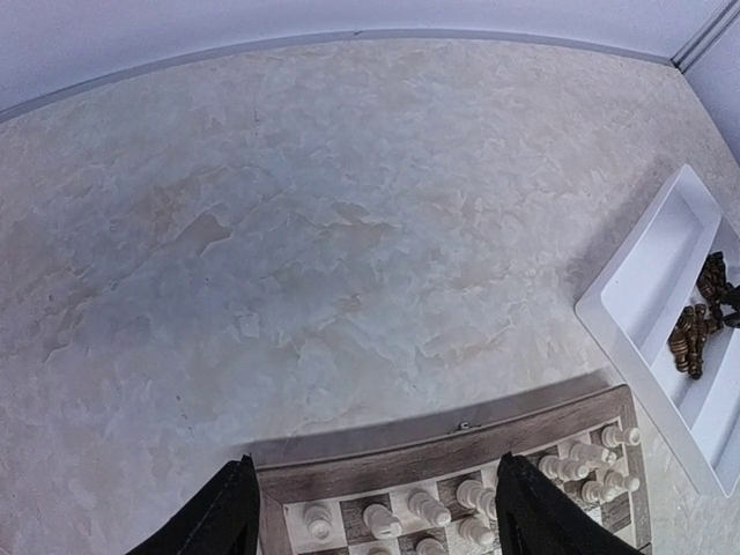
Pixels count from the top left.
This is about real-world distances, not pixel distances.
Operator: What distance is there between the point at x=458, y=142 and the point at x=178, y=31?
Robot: About 30.4 centimeters
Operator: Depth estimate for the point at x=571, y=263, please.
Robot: About 32.9 centimeters
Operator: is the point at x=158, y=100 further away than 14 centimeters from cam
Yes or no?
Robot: Yes
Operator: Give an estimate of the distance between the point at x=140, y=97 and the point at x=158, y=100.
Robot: About 2.1 centimeters
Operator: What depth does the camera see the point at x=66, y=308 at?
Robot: About 24.6 centimeters
